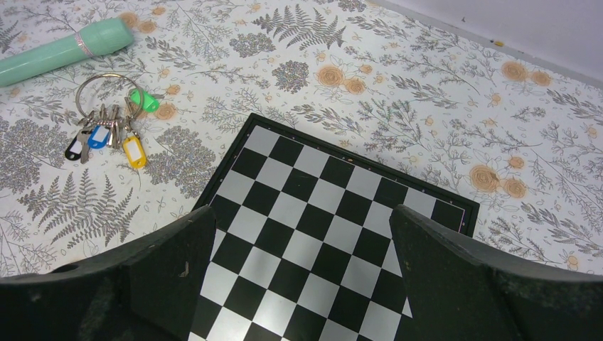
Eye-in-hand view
Question: Not the pixel distance, the real one: how far is the surface at (255, 130) from the surface at (582, 47)? Tell me briefly.
Answer: ~20.1 inches

Question: the depth at the surface at (255, 130)? Tell me briefly.
Answer: 16.1 inches from the camera.

Question: Range to the surface at (582, 47)? Tell me briefly.
Answer: 18.4 inches.

